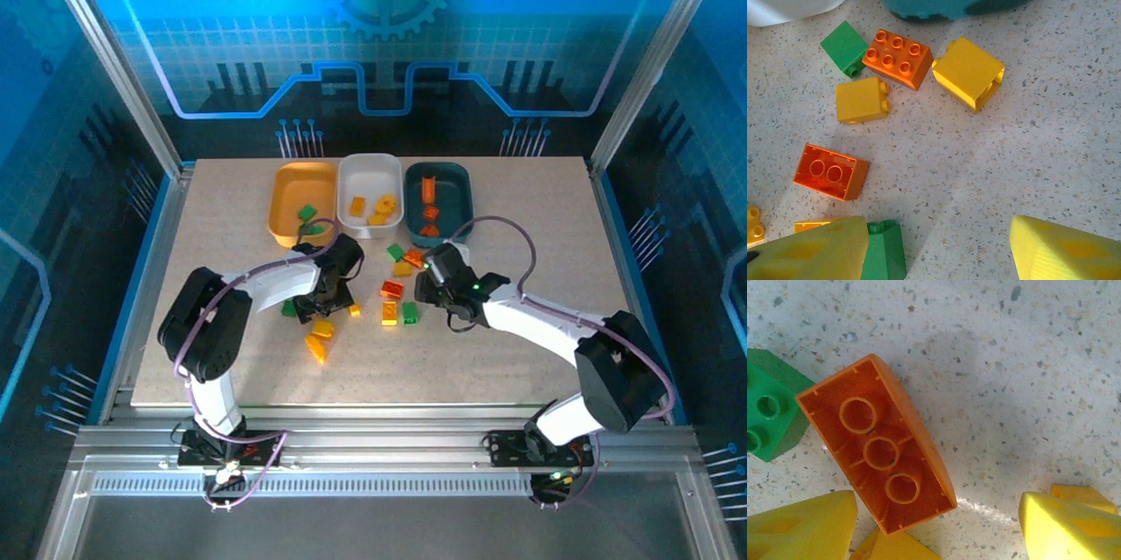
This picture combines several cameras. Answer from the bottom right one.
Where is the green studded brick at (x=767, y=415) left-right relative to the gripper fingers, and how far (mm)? Approximately 60 millimetres left.
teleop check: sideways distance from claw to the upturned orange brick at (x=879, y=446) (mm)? Estimate: 23 millimetres left.
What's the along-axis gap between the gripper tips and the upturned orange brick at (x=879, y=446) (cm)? The upturned orange brick at (x=879, y=446): 0.7 centimetres.
